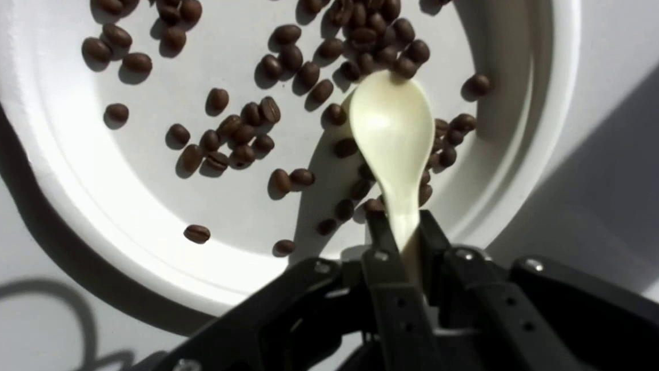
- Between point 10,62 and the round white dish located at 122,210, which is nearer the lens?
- Point 10,62 sits closer.
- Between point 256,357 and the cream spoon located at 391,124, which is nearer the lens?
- Point 256,357 sits closer.
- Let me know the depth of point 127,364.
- Depth: 22.0 centimeters.
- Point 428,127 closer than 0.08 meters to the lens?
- No.
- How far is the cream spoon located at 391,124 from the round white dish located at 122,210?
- Roughly 12.2 centimeters in a straight line.
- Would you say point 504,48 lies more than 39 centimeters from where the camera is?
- No.
